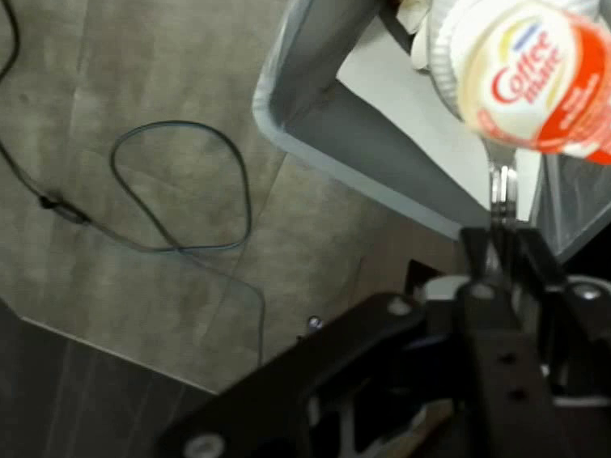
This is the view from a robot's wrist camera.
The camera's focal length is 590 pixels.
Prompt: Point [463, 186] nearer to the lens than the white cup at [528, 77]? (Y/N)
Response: N

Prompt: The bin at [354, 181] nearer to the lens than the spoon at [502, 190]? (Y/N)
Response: N

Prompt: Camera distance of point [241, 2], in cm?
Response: 112.7 cm

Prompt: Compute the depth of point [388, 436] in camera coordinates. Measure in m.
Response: 0.117 m

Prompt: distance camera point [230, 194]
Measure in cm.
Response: 141.8 cm

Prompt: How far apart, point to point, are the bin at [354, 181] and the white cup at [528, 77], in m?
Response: 0.535 m

